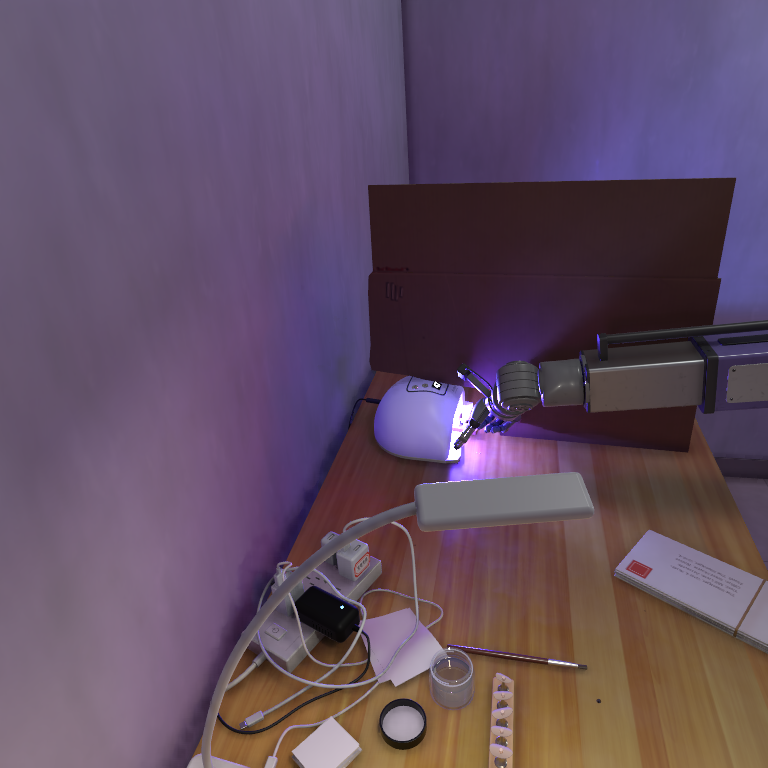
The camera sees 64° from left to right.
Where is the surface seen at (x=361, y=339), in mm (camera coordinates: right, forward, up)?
(-54, 1461, 106)

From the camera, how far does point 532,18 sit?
173.5cm

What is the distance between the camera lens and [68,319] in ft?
1.652

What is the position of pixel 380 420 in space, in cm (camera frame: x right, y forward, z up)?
(-0.7, 120.4, -7.2)

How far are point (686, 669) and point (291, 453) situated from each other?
0.636 m

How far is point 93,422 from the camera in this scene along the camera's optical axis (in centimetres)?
53.8

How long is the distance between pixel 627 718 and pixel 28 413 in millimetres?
689

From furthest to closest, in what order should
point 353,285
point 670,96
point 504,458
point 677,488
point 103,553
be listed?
point 670,96 > point 353,285 > point 504,458 > point 677,488 > point 103,553

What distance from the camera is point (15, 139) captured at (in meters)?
0.445

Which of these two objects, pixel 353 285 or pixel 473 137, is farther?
pixel 473 137

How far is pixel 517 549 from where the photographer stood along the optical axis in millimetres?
941

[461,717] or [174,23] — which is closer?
[174,23]

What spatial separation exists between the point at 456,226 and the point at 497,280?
12.0 centimetres

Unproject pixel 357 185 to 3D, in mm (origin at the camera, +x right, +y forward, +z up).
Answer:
(-60, 1377, 447)

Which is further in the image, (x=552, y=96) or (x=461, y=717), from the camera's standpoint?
(x=552, y=96)

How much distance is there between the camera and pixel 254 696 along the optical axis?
746mm

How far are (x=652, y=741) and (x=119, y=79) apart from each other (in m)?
0.860

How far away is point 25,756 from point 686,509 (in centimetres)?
93.5

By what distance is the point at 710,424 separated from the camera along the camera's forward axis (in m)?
2.189

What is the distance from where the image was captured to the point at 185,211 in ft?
2.210

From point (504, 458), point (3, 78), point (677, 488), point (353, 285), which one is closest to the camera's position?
point (3, 78)

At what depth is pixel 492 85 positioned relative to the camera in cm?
183.3

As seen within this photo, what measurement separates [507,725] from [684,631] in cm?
27.9
